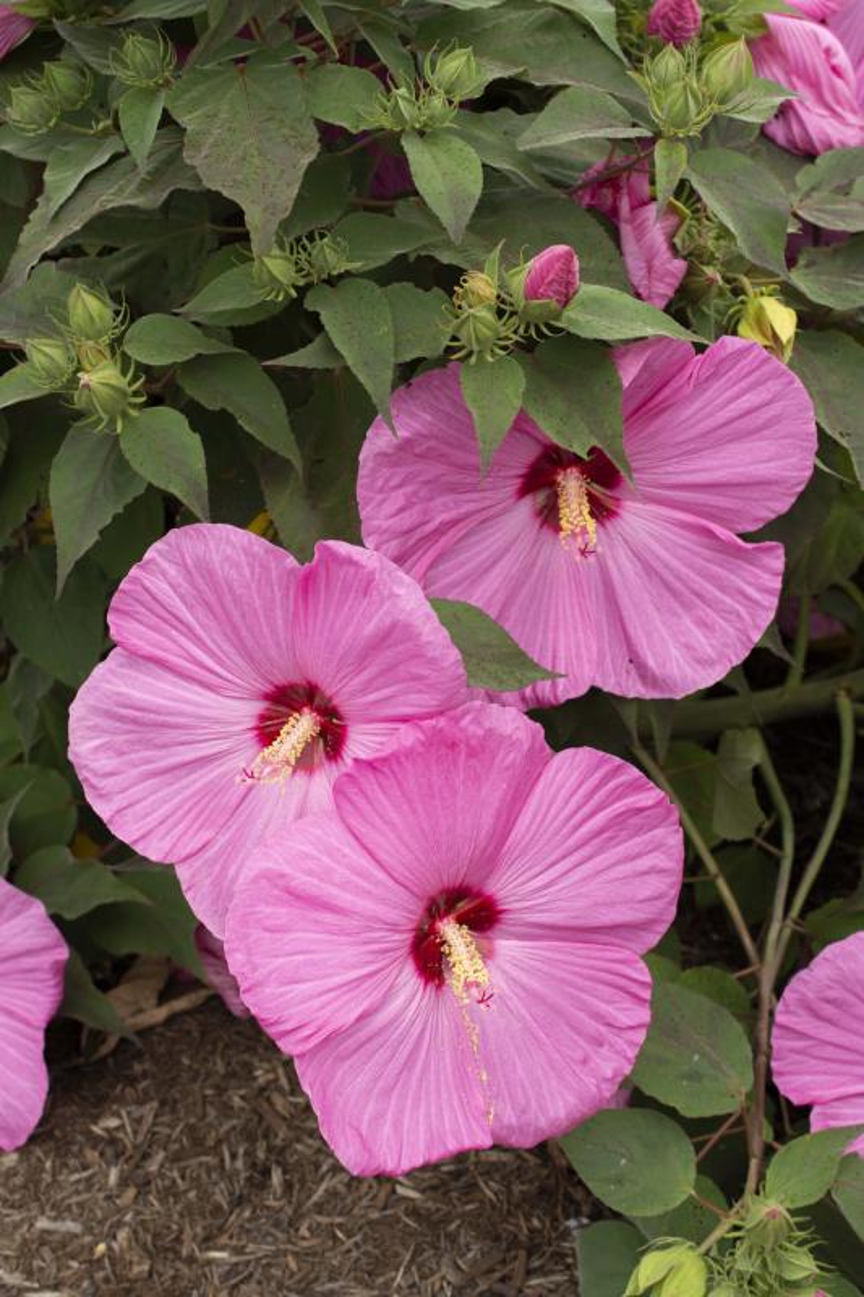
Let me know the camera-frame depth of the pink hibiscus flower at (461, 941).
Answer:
About 999 millimeters
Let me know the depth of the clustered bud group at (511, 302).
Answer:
About 1004 millimeters
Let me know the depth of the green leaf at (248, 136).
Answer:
About 997 millimeters
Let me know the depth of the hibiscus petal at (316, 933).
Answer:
About 985 millimeters
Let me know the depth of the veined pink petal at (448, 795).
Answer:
About 987 millimeters
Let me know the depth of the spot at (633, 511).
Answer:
About 1083 millimeters
